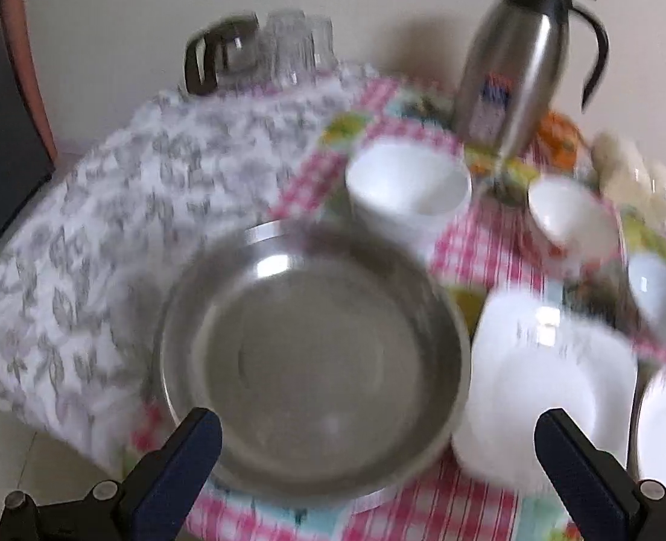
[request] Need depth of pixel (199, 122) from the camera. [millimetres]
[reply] 485 mm.
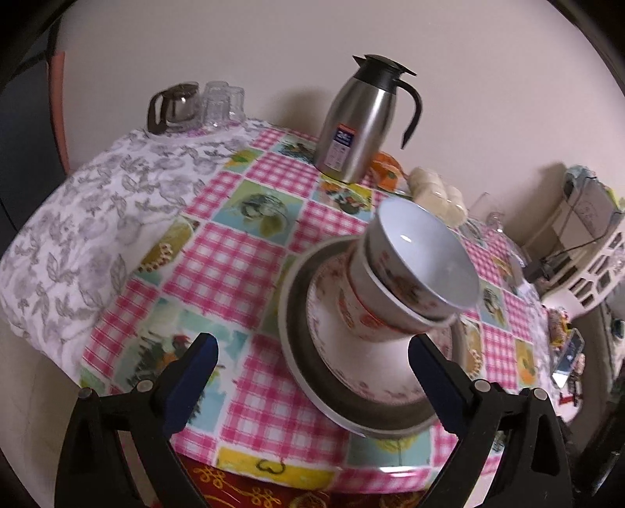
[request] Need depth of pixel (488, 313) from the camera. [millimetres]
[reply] 376 mm.
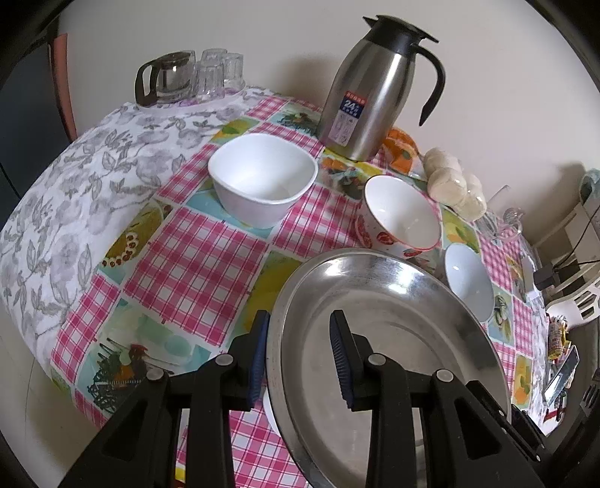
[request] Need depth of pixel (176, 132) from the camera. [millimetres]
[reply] 316 mm.
